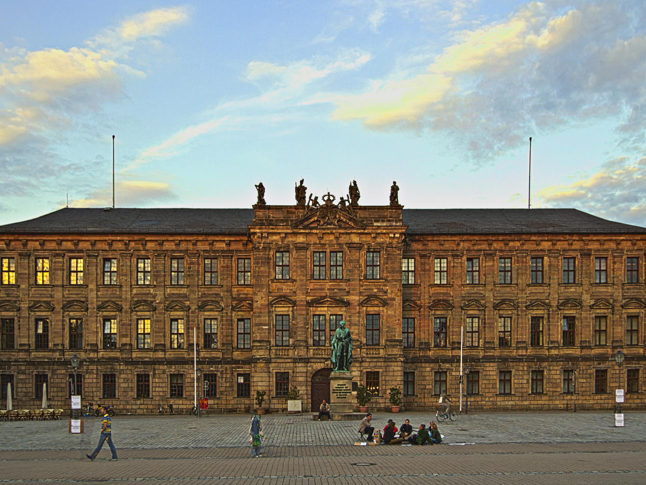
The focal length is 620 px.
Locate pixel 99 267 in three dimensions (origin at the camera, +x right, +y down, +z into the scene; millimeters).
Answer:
(-17678, 1974, 49261)

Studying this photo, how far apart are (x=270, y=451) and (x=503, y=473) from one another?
1067 cm

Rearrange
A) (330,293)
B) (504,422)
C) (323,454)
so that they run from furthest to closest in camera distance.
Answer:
(330,293), (504,422), (323,454)

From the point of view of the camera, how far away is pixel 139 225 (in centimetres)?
5087

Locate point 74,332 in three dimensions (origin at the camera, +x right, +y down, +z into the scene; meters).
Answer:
(-19.63, 7.06, 49.06)

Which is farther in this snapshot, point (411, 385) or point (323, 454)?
point (411, 385)

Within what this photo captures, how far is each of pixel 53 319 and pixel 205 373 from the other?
499 inches

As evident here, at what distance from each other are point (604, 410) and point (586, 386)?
218 cm

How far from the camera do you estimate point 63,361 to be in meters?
48.4

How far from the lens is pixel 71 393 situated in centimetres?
4700

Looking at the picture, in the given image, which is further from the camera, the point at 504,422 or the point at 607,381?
the point at 607,381

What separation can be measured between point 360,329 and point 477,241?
12003 mm

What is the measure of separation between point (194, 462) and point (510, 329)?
32011mm

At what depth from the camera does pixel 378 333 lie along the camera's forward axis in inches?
1893

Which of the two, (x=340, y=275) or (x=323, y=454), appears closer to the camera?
(x=323, y=454)

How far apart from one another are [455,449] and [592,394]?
26195mm

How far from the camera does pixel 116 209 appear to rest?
55.2 metres

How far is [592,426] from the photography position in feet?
122

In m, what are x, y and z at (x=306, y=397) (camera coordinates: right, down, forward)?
(-1.23, 11.64, 46.93)

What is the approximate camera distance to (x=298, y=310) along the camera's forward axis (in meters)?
47.8

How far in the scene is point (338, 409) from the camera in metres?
39.0

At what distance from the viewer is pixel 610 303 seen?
164ft

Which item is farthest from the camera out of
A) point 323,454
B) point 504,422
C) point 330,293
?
point 330,293
